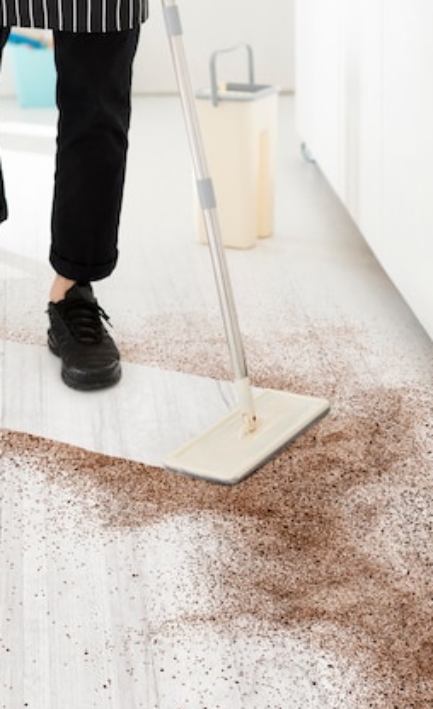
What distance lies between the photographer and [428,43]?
172 centimetres

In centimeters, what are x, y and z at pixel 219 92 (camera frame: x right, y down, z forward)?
(1, -53, 249)

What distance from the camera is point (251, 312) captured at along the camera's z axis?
221 centimetres

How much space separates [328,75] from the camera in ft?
8.61

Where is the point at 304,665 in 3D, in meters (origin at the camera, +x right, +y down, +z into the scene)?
(0.09, 0.30, 1.23)

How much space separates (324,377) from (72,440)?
1.40 ft

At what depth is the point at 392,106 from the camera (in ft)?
6.50

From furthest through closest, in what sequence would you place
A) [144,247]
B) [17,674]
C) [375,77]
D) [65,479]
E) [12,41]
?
[12,41] > [144,247] > [375,77] > [65,479] > [17,674]

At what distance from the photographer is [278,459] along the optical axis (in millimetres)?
1646

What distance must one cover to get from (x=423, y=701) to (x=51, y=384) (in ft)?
2.98

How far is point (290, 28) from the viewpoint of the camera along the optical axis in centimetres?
431

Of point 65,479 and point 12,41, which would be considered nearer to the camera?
point 65,479

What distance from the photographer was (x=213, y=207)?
1611 mm

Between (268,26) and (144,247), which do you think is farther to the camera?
(268,26)

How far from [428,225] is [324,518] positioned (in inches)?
20.0

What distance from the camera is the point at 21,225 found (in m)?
2.77

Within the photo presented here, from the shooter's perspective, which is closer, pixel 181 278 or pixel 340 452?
pixel 340 452

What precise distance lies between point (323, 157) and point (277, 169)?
1.53 feet

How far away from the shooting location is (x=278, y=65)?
14.3 feet

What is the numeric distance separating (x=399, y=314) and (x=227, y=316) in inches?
25.6

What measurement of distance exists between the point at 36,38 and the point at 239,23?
2.37ft

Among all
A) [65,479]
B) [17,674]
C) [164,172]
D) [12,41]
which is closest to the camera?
[17,674]

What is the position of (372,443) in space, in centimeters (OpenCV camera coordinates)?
(21, 12, 169)
